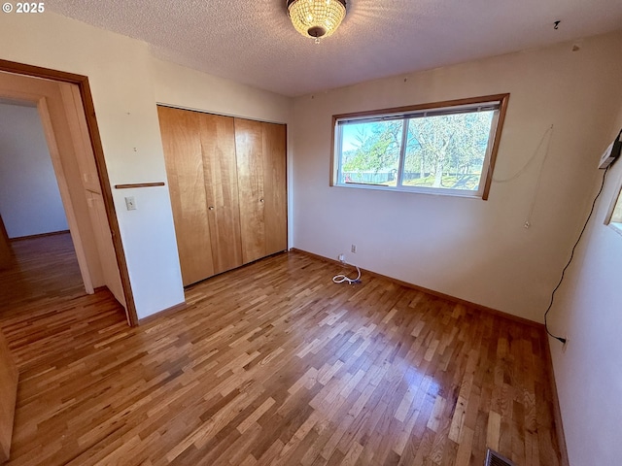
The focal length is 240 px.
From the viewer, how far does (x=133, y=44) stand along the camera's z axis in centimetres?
182

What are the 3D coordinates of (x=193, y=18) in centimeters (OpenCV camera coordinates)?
(-74, -136, 153)

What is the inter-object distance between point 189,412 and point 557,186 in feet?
10.1

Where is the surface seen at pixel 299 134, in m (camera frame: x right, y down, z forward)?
(-0.16, -1.42, 3.50)

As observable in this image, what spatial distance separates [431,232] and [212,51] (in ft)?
8.67

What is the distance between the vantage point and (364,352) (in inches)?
74.5

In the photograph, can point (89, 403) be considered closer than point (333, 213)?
Yes

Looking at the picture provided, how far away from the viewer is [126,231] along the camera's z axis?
1974 millimetres

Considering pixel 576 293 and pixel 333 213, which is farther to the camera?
pixel 333 213

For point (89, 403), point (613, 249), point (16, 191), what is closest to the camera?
point (613, 249)

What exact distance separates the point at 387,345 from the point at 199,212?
235 cm

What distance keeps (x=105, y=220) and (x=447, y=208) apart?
10.4ft

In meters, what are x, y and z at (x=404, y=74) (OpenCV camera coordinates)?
(0.95, -1.61, 2.46)

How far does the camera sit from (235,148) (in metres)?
2.96

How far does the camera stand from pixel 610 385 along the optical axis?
944mm

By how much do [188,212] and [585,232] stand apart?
11.3 ft

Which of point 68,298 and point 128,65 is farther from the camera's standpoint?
point 68,298

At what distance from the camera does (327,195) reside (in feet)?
11.2

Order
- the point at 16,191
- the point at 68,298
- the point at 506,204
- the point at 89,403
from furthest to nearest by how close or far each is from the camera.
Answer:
the point at 16,191 > the point at 68,298 > the point at 506,204 > the point at 89,403

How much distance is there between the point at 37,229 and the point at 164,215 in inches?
183

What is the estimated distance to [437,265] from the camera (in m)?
2.62

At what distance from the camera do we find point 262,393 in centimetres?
153

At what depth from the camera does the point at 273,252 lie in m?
3.83
